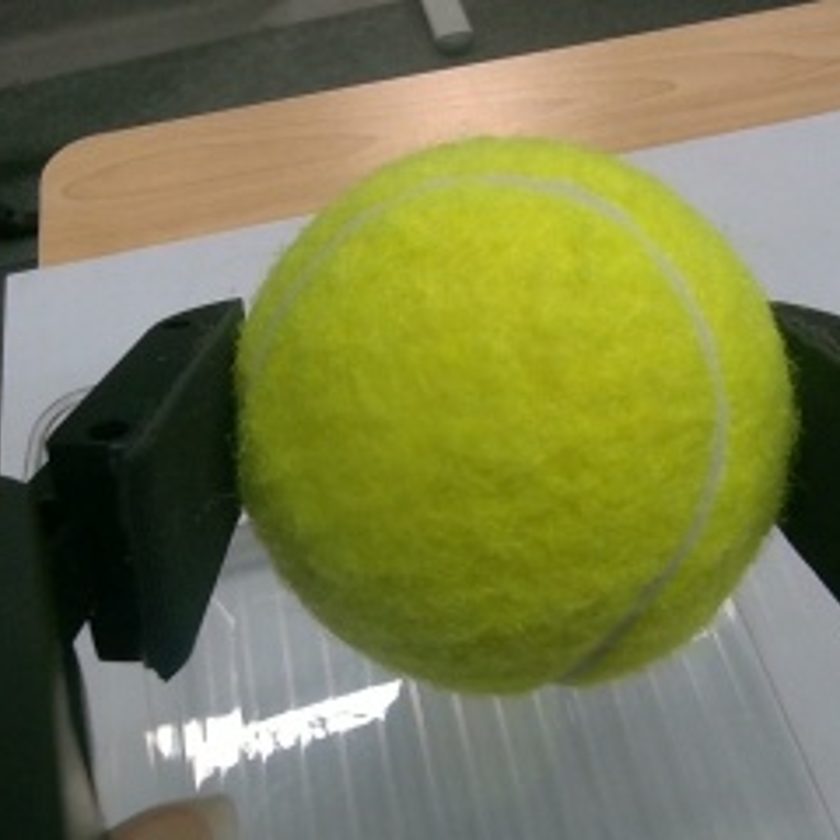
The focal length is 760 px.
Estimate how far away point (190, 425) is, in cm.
8.7
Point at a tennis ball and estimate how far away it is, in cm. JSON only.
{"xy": [516, 383], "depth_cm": 7.8}
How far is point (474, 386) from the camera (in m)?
0.079
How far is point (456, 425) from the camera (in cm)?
7.9
